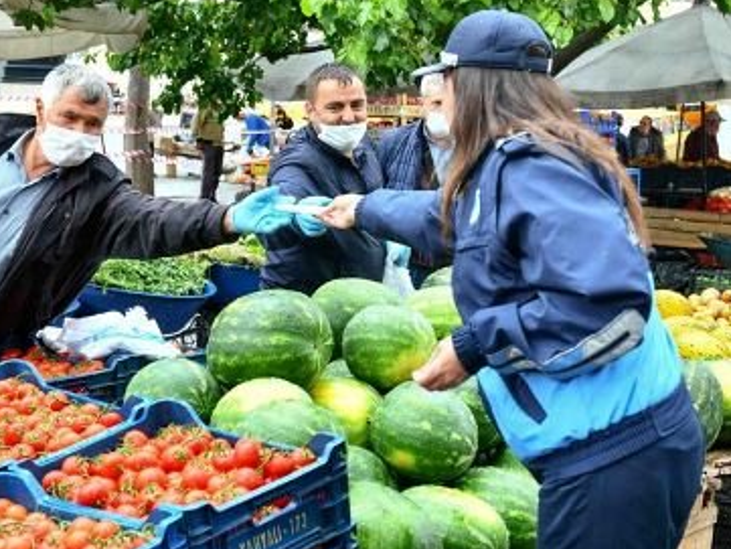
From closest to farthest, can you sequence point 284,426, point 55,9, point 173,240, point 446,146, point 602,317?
1. point 602,317
2. point 284,426
3. point 173,240
4. point 446,146
5. point 55,9

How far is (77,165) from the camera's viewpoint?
4815mm

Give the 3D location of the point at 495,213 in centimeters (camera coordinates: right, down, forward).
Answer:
(31, -14, 295)

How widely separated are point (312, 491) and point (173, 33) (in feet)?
25.4

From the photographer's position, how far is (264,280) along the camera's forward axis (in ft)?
18.9

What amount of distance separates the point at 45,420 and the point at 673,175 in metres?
10.4

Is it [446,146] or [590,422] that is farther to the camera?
[446,146]

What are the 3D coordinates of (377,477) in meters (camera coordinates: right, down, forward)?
(0.04, 0.67, 4.10)

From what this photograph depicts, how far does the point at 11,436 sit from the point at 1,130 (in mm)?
1832

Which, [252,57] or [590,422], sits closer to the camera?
[590,422]

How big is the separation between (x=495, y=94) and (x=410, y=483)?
1.67 metres

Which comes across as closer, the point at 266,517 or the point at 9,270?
the point at 266,517

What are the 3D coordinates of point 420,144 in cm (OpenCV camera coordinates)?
(30, -72, 687)

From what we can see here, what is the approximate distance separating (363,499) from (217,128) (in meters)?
13.3

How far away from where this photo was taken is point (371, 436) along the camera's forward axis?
14.1ft

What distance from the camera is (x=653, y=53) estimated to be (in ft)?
35.3

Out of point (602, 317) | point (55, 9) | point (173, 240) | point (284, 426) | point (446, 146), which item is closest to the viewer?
point (602, 317)

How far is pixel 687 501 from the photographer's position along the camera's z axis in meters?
3.08

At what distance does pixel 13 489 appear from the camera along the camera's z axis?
10.5 feet

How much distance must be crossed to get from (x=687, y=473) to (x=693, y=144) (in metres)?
13.5

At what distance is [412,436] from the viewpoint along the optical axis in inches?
163

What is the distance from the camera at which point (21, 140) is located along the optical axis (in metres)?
4.96

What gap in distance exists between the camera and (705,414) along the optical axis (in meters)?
5.40
